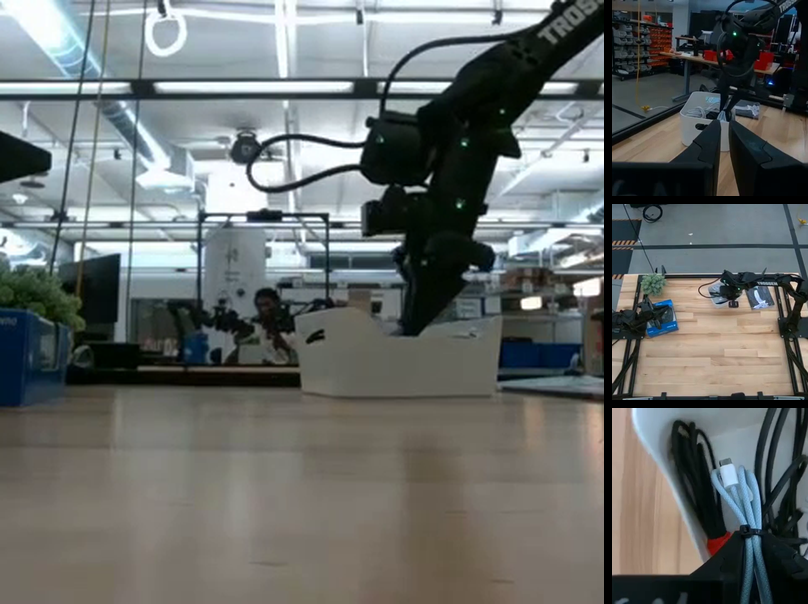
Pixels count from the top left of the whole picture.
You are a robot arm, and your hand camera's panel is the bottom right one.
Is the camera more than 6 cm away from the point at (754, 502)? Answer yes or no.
Yes.
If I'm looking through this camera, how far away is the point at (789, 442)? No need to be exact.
15 cm.
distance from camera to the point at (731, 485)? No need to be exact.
11 cm.
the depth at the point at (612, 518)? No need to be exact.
16 cm.
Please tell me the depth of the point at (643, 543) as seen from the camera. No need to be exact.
16 cm.
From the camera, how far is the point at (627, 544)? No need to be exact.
16 cm.
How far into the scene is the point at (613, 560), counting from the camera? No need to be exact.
16 cm.
